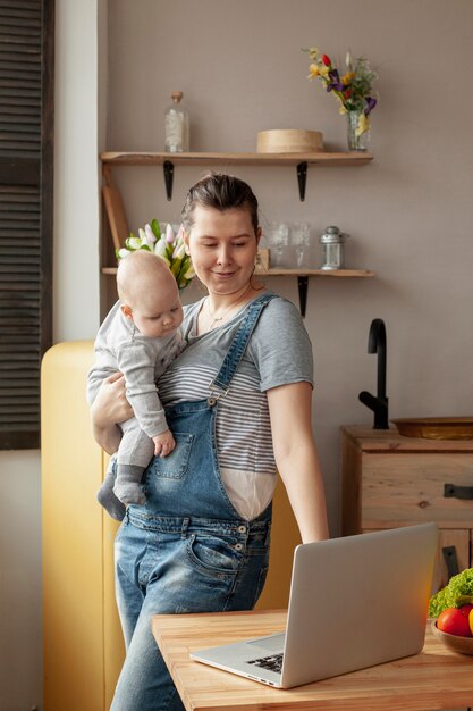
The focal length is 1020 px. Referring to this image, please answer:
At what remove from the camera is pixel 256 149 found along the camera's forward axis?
383cm

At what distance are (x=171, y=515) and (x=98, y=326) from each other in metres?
1.86

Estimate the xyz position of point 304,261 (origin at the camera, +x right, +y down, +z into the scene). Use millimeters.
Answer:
(258, -354, 3852)

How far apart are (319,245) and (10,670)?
1.94 meters

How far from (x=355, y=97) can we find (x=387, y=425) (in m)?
1.21

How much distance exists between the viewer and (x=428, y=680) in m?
1.44

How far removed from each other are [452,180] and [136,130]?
1.23 meters

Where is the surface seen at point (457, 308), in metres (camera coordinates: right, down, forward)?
(0.87, -0.18, 3.99)

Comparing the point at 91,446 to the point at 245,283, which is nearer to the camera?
the point at 245,283

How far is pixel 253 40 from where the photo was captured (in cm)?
385

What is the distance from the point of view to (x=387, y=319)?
396cm

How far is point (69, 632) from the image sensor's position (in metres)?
3.19

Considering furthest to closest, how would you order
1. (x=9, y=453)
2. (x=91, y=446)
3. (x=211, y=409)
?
1. (x=9, y=453)
2. (x=91, y=446)
3. (x=211, y=409)

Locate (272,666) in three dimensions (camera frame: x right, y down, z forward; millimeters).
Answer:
(52, 443, 1452)

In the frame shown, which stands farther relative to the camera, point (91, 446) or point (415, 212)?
point (415, 212)

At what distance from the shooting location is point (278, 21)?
3.86m

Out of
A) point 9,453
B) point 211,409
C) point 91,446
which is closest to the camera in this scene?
point 211,409

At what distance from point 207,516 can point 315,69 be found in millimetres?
2339

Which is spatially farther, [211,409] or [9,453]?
[9,453]

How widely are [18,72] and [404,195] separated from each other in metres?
1.51

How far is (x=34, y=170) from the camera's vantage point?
11.6 ft

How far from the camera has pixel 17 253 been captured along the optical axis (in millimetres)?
3529

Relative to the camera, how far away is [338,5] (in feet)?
12.7
